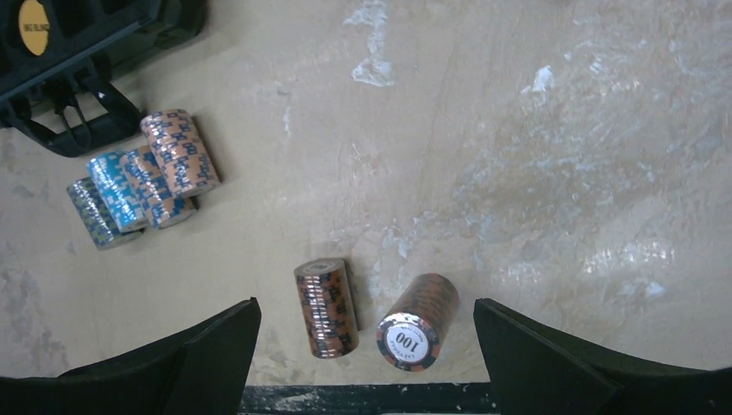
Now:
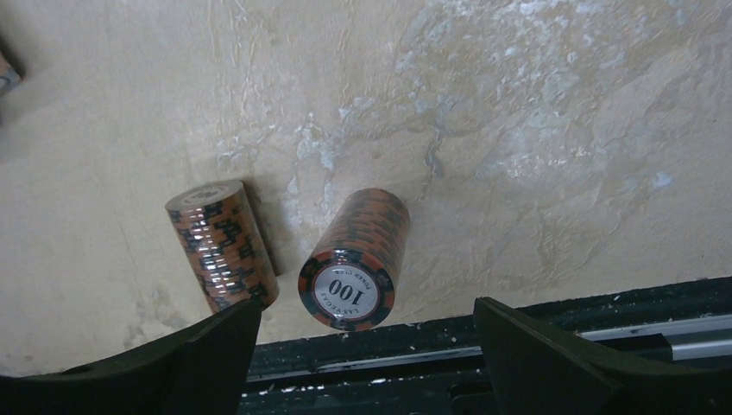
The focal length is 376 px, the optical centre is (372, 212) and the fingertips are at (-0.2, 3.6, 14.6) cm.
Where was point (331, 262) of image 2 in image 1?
[399, 321]
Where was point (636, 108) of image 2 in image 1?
[627, 234]
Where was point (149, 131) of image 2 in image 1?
[288, 221]
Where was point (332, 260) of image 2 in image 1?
[400, 319]
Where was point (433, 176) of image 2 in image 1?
[477, 269]
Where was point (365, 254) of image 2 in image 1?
[422, 318]
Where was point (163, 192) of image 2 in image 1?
[289, 261]
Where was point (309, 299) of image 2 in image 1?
[382, 344]
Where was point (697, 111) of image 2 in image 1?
[675, 239]
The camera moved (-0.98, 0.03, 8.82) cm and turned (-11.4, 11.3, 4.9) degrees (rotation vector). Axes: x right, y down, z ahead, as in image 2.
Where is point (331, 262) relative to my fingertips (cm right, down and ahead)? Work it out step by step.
Same point in image 1: (399, 321)
Lens distortion: small
Without the rotation = (399, 321) rotated by (11.4, -11.3, -4.9) degrees = (331, 244)
Disparity in y = 244 - 262 = -18 px
Pixels from centre = 244 - 212 = 32 px
Depth = (focal length × move down - pixels from centre × move ahead) / disparity = (376 × 0.03 - 32 × 8.82) / (-18) = (11.28 - 282.24) / (-18) = -270.96 / (-18) = 15.1 cm
Right of the camera = (x - centre x) × depth / focal length = (331 - 372) × 15.1 / 376 = -1.6 cm
Down from the camera = (y - centre y) × depth / focal length = (262 - 212) × 15.1 / 376 = 2.0 cm
From the fingertips = (right, down, depth) - fingertips = (-1.6, 2.0, 15.1) - (-0.2, 3.6, 14.6) = (-1.4, -1.6, 0.5) cm
Between the fingers? maybe
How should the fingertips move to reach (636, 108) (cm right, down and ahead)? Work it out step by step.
Same point in image 1: (627, 234)
Lens distortion: small
Without the rotation = (627, 234) rotated by (11.4, -11.3, -4.9) degrees = (531, 143)
Disparity in x = 531 - 636 = -105 px
Pixels from centre = 531 - 372 = 159 px
Depth = (focal length × move right - pixels from centre × move ahead) / disparity = (376 × (-0.98) - 159 × 8.82) / (-105) = (-368.48 - 1402.38) / (-105) = -1770.86 / (-105) = 16.9 cm
Right of the camera = (x - centre x) × depth / focal length = (636 - 372) × 16.9 / 376 = 11.9 cm
Down from the camera = (y - centre y) × depth / focal length = (108 - 212) × 16.9 / 376 = -4.7 cm
From the fingertips = (right, down, depth) - fingertips = (11.9, -4.7, 16.9) - (-0.2, 3.6, 14.6) = (12.1, -8.3, 2.3) cm
Between the fingers? no
